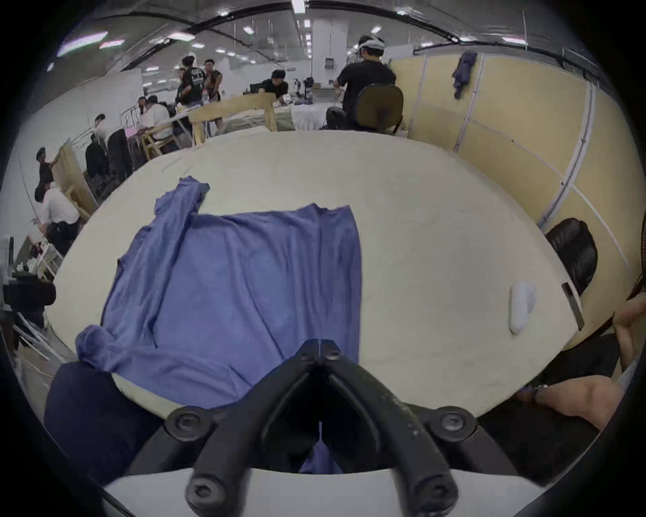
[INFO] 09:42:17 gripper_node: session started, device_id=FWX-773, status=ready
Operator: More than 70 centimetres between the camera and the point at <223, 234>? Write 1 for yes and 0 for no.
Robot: 0
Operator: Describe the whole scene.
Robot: A wide-angle view looks past a dark gripper at a pale, cream-colored table with a blue-purple piece of clothing spread on its left side and a small white object on its right. Several people, many in dark or white clothes, sit or stand farther back in a large room with ceiling lights. Tan partition panels stand along the right, and a person's arm is visible at the right edge.
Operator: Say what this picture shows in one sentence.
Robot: A black gripper is positioned over a pale table with a crumpled blue-purple garment on it, in a large room where several people are in the background.
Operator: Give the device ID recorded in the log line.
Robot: FWX-773
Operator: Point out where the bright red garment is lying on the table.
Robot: The garment on the left side of the table is blue-purple, not red.
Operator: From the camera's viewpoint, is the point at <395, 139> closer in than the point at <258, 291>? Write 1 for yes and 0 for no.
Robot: 0
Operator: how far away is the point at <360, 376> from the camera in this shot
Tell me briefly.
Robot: Looks like 7.0 centimetres.
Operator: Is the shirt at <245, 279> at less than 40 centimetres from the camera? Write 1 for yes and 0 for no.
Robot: 1
